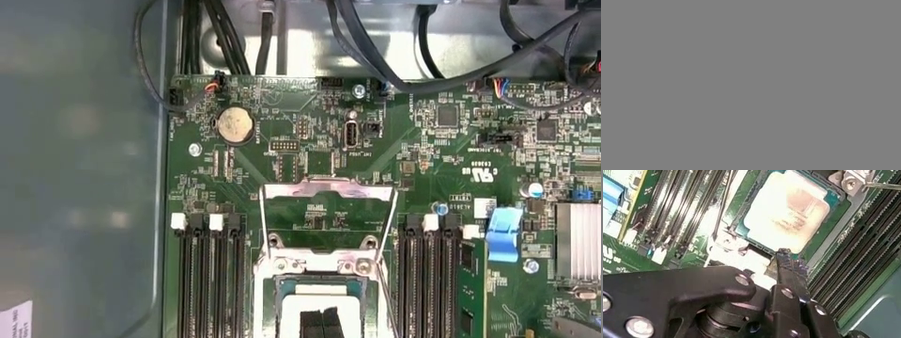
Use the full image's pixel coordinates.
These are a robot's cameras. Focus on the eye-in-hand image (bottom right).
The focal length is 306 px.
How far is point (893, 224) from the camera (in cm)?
19.6
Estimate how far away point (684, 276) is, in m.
0.10
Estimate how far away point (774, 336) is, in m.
0.09
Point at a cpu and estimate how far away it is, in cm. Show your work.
Position in the image: (788, 207)
Endpoints: (763, 246), (808, 180)
Size in the image = sqrt((808 - 763)**2 + (246 - 180)**2) = 80 px
Physical size ~ 4.8 cm
Depth = focal length * physical size / size in the image = 306 * 4.8 / 80 = 18.4 cm
